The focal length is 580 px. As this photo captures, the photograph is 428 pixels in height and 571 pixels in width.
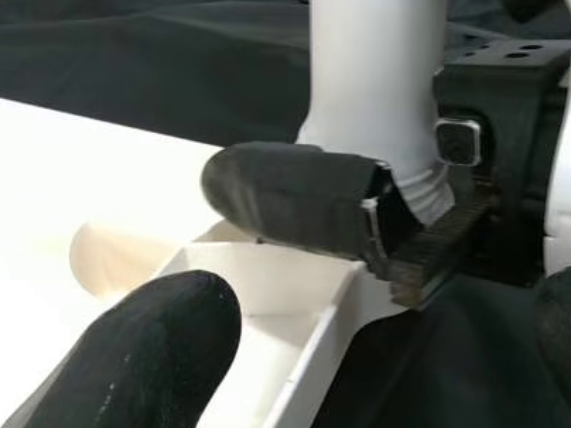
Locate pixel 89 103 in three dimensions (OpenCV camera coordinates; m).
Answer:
(-0.105, -0.059, 0.324)

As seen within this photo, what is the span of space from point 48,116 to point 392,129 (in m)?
0.14

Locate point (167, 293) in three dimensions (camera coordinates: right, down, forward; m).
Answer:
(-0.017, 0.012, 0.087)

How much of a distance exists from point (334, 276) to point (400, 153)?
0.135ft

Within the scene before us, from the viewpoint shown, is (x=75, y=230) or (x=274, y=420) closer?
(x=274, y=420)

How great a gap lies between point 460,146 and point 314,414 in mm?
93

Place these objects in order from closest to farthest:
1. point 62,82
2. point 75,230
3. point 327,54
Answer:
point 327,54, point 75,230, point 62,82

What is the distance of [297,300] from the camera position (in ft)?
0.59

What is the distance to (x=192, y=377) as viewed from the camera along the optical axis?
0.269ft

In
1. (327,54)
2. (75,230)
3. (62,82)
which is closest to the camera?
(327,54)

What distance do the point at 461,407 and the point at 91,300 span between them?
0.427 ft

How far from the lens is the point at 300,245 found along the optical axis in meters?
0.14

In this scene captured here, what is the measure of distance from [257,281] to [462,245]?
2.88 inches

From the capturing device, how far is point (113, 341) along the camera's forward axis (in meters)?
0.07

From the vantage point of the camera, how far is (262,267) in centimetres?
17.5

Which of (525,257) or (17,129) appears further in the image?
(17,129)

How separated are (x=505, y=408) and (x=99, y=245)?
145 mm

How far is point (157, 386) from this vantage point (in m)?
0.07

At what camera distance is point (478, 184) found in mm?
129

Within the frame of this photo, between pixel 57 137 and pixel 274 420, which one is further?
pixel 57 137

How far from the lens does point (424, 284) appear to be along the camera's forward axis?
118mm

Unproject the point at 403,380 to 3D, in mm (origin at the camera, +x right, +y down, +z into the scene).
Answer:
(40, 57, 189)

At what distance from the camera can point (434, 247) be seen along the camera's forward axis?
122 millimetres
